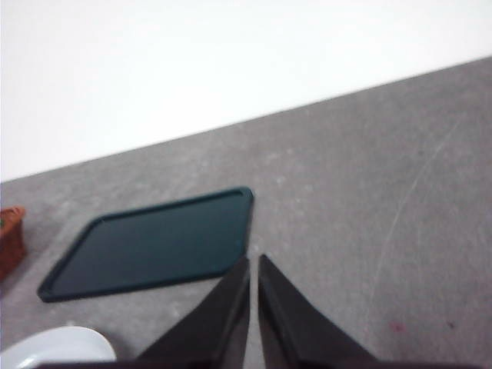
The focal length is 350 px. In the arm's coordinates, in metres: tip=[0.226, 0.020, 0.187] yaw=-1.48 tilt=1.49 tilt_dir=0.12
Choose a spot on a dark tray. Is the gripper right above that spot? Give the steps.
Dark tray: pixel (153, 246)
Spot straight below the gripper: below the image
Offset right in the image ≈ -0.181 m
Offset up in the image ≈ 0.266 m
Image right, in the arm's axes = (cos(yaw), sin(yaw)) = (cos(-1.48), sin(-1.48)) = (0.091, -0.996)
Image up, in the arm's axes = (-sin(yaw), cos(yaw)) = (0.996, 0.091)
Move = offset right · image right + offset up · image up = -0.181 · (0.091, -0.996) + 0.266 · (0.996, 0.091) = (0.248, 0.204) m
New position = tip + move = (0.226, 0.020) + (0.248, 0.204) = (0.474, 0.224) m
Length of the move = √(0.248² + 0.204²) = 0.321 m
Lined up (within 0.02 m)? 0.321 ≥ 0.02, so no
